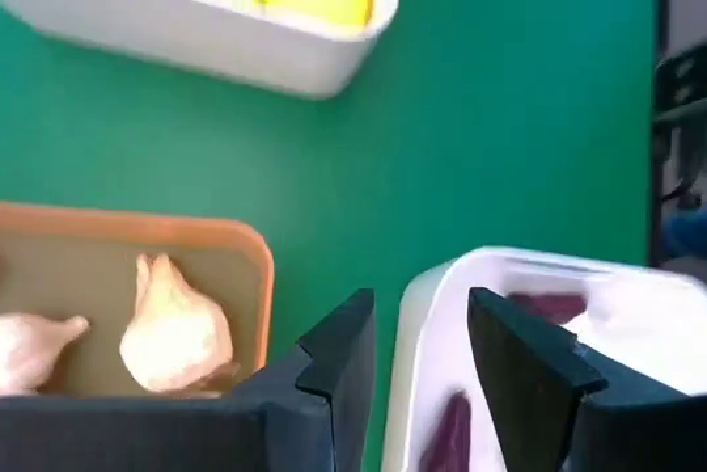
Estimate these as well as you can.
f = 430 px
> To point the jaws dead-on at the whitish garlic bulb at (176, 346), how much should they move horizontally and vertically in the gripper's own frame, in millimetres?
Move 99mm to the left and 49mm down.
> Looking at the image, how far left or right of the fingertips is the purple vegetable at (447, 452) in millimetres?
Close to 26mm to the right.
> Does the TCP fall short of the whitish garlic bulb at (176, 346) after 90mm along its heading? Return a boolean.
False
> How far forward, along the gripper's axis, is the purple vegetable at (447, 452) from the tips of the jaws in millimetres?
About 85mm along the axis.
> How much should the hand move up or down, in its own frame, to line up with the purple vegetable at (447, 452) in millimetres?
Jog 136mm down.
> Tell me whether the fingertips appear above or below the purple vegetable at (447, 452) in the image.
The fingertips appear above the purple vegetable at (447, 452) in the image.
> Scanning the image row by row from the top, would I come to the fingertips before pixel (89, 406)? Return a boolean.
True.
